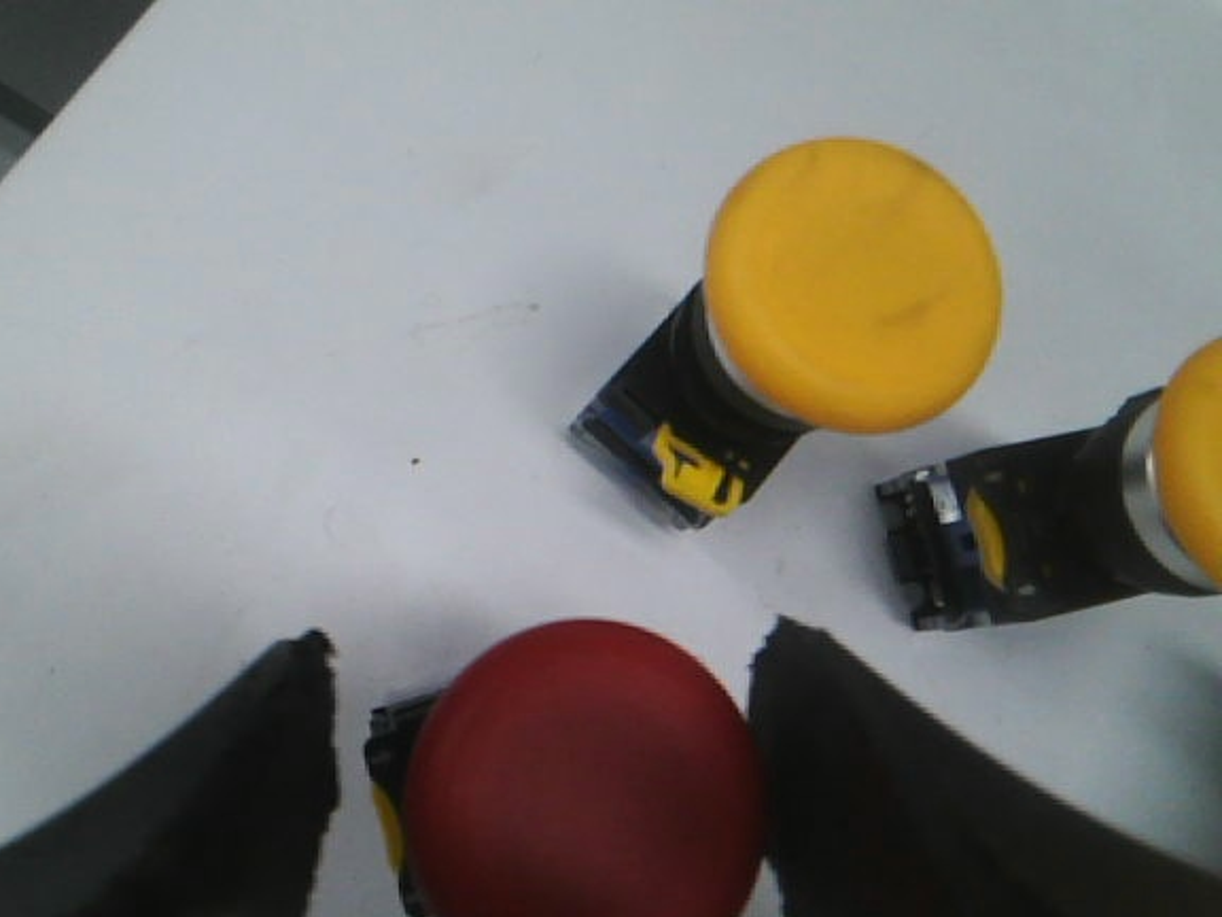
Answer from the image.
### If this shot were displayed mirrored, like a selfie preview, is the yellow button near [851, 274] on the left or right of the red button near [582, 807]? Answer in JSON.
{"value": "left"}

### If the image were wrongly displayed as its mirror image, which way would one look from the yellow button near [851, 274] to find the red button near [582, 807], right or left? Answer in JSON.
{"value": "right"}

